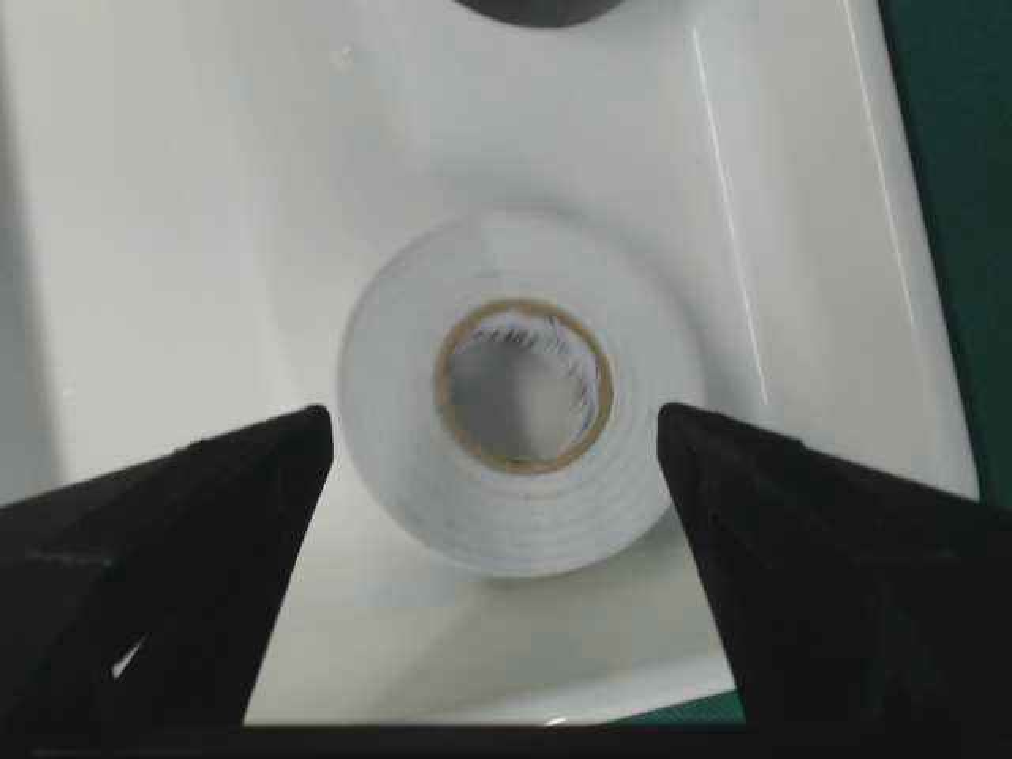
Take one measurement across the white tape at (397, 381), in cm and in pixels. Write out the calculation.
Physical size ~ 7.5 cm
Edges: (458, 563), (572, 225)
Size in pixels = sqrt((572 - 458)**2 + (563 - 225)**2) = 357 px
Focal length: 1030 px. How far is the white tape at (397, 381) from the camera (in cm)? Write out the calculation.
Depth = focal length * physical size / size in pixels = 1030 * 7.5 / 357 = 21.6 cm
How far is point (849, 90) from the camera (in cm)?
22.1
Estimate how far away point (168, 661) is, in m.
0.120
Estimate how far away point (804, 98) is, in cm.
23.1
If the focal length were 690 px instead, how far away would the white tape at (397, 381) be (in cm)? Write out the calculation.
Depth = focal length * physical size / size in pixels = 690 * 7.5 / 357 = 14.5 cm
